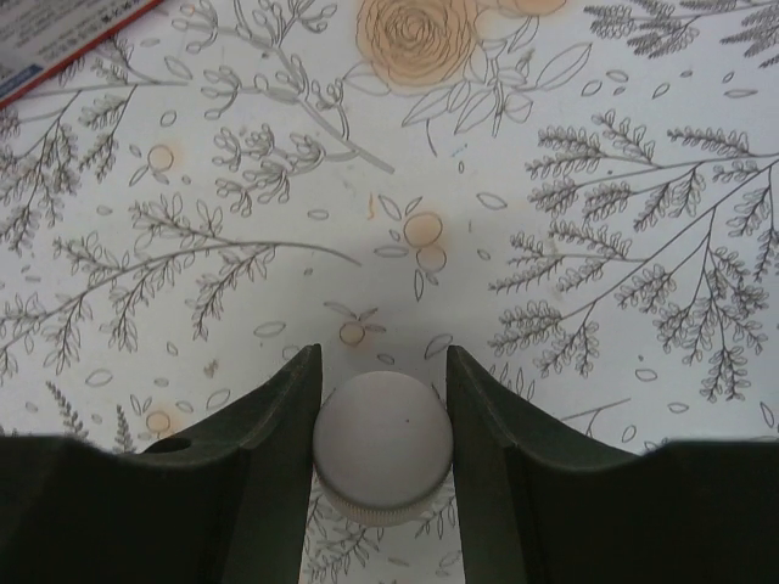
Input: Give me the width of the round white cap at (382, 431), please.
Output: 3.5 cm
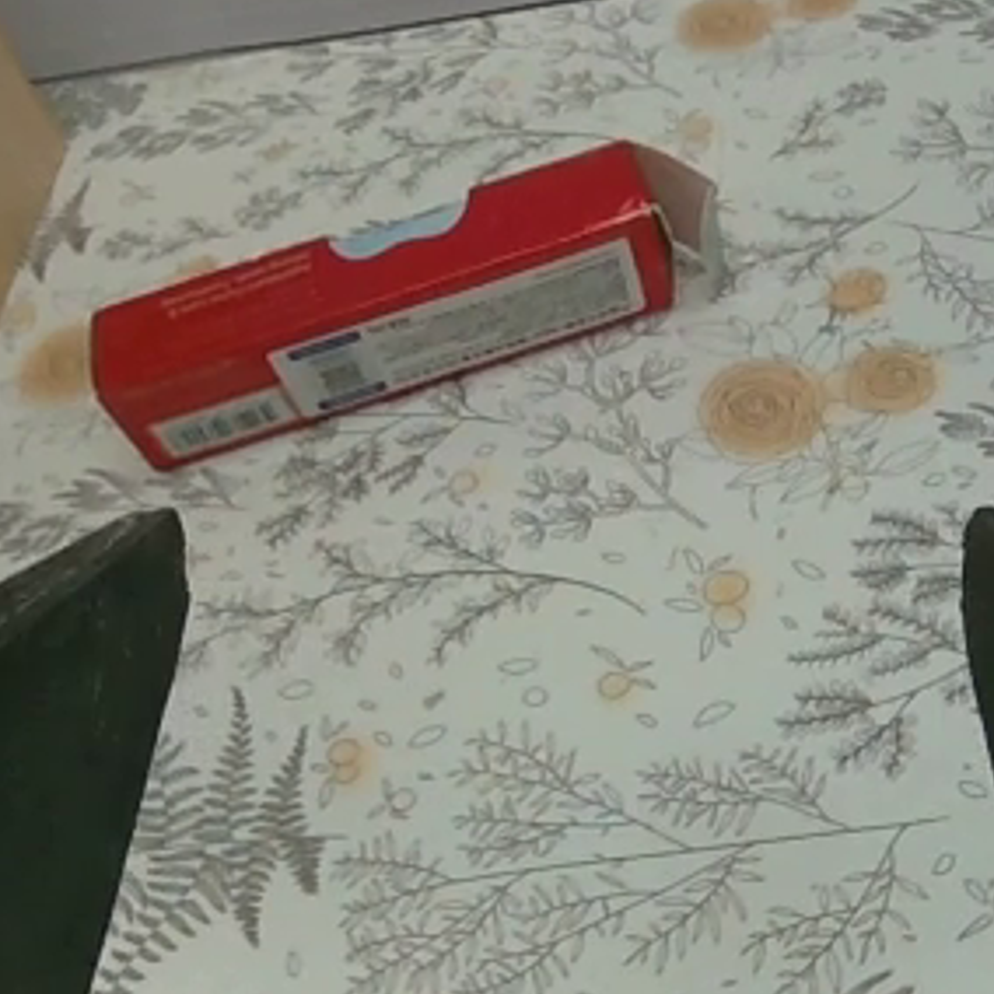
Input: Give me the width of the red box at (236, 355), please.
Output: 5.2 cm
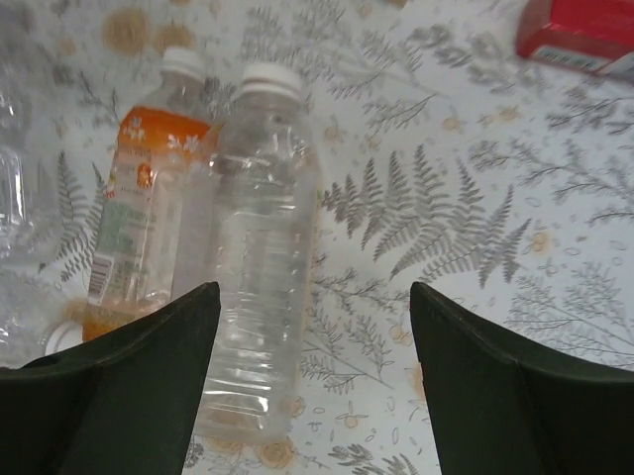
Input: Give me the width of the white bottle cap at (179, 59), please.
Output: 1.6 cm
